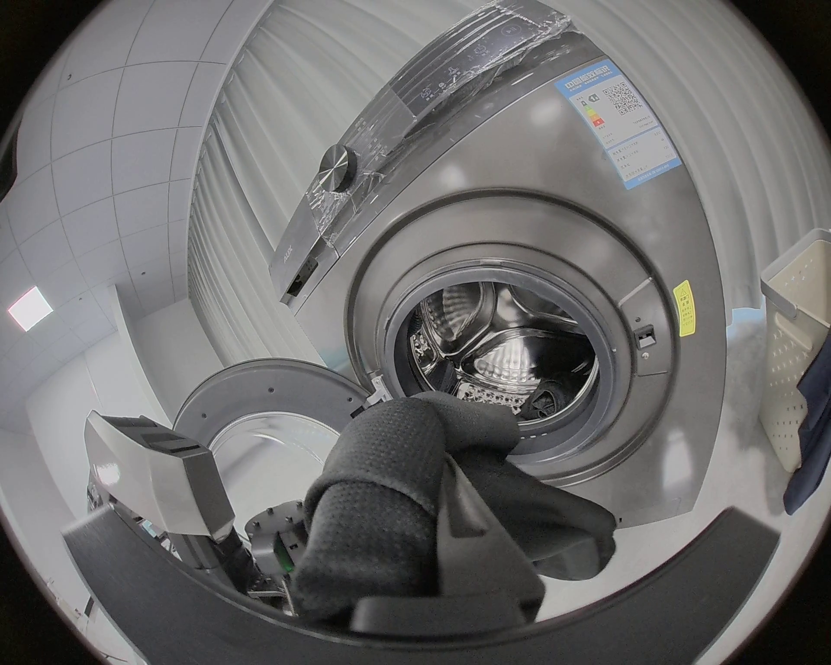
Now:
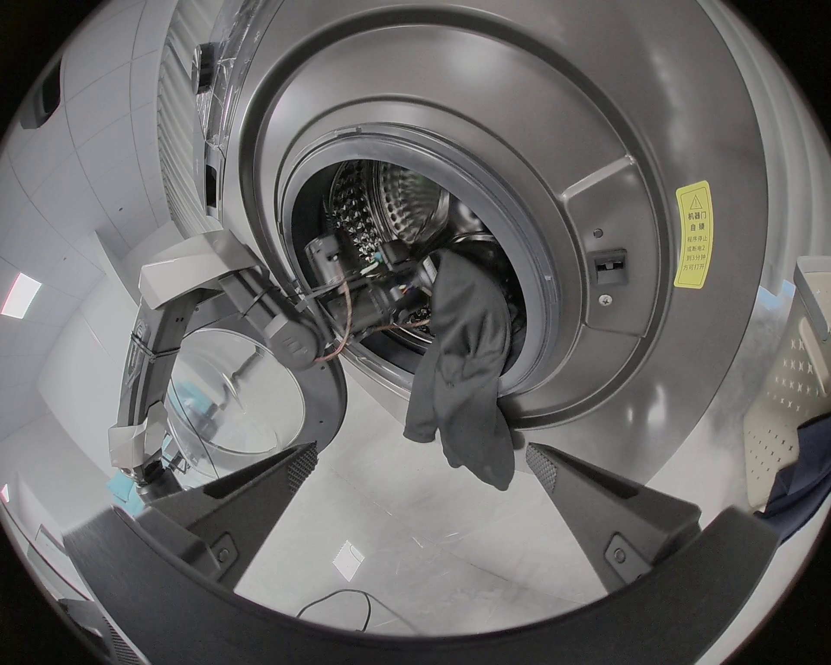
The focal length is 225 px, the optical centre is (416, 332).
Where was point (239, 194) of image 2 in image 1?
[342, 289]
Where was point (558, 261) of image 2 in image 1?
[618, 339]
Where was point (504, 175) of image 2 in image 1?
[589, 295]
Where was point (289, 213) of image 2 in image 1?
[405, 313]
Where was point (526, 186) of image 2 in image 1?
[600, 300]
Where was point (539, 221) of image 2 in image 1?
[607, 319]
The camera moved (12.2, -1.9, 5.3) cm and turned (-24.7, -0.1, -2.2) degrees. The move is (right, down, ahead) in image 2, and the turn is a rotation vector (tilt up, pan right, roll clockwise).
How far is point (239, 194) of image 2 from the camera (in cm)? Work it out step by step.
Same point in image 1: (342, 289)
Lens distortion: too large to triangulate
Estimated depth ~ 21.1 cm
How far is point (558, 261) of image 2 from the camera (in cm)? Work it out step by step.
Same point in image 1: (618, 339)
Lens distortion: too large to triangulate
Estimated depth ~ 11.4 cm
